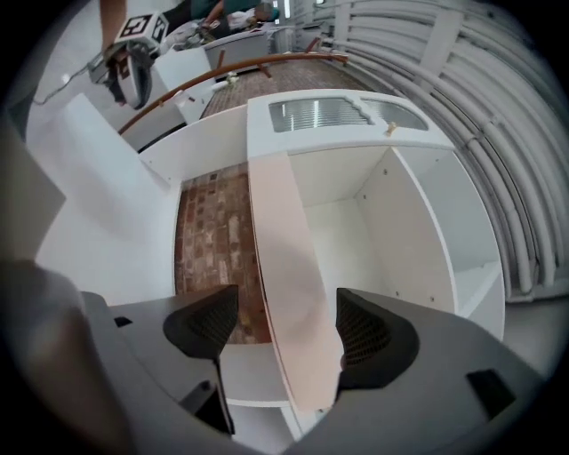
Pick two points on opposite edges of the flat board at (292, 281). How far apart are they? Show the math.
True size ≈ 7.0 cm
Edge pixels: (264, 289), (320, 274)
Size in the image = √((320 - 264)² + (289 - 274)²) = 58 px
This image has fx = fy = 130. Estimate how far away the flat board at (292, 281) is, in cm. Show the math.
Depth = focal length · true size / size in the image = 130 · 7.0 / 58 = 15.7 cm
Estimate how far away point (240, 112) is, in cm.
35.1
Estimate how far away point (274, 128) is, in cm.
25.9
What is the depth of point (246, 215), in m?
0.551
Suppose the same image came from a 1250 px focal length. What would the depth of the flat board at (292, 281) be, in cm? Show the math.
Depth = focal length · true size / size in the image = 1250 · 7.0 / 58 = 150.9 cm
